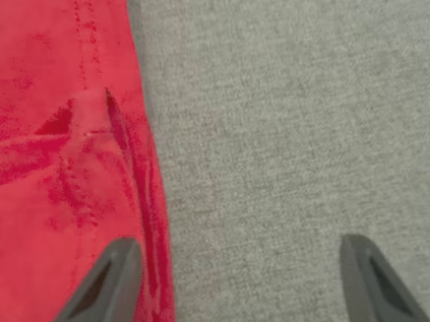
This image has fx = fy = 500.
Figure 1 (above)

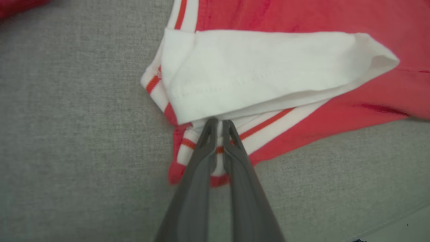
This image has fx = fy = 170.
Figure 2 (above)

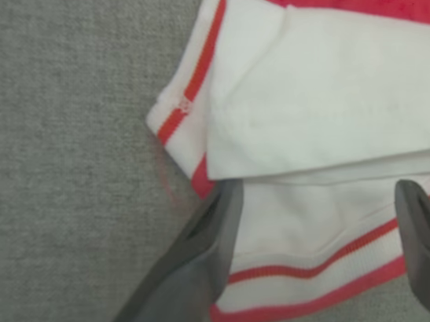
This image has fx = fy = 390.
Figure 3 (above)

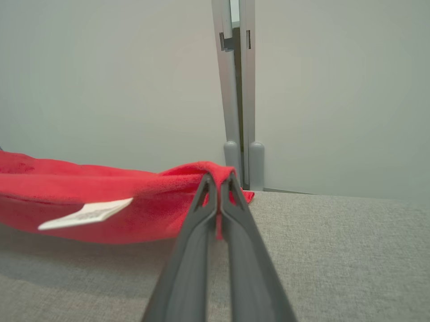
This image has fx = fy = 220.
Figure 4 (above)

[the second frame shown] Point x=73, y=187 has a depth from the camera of 3.1 inches.
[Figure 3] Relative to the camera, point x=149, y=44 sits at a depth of 4.7 inches.
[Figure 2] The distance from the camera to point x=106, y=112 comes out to 3.4 inches.
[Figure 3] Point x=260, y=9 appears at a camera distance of 4.4 inches.
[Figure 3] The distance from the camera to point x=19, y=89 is 4.6 inches.
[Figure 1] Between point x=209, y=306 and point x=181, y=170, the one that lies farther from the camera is point x=181, y=170.
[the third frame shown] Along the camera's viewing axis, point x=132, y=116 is 4.6 inches out.
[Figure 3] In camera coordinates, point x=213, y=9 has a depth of 4.7 inches.
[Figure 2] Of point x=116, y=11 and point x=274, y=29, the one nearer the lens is point x=116, y=11.
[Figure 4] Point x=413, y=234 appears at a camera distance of 8.2 inches.
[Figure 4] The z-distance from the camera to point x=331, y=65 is 15.5 inches.
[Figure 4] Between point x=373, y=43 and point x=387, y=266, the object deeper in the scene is point x=373, y=43.
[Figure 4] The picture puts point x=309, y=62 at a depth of 15.7 inches.
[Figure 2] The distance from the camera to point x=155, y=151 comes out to 3.5 inches.
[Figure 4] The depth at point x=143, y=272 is 7.6 inches.
